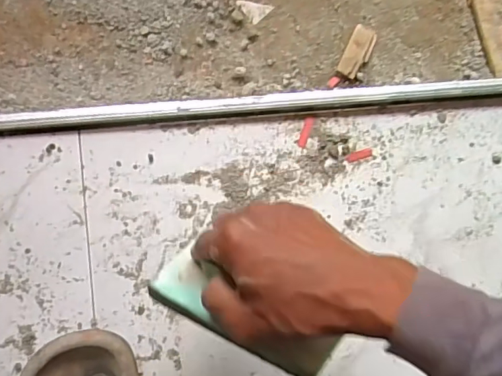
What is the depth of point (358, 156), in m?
0.550
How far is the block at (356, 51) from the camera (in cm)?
63.3
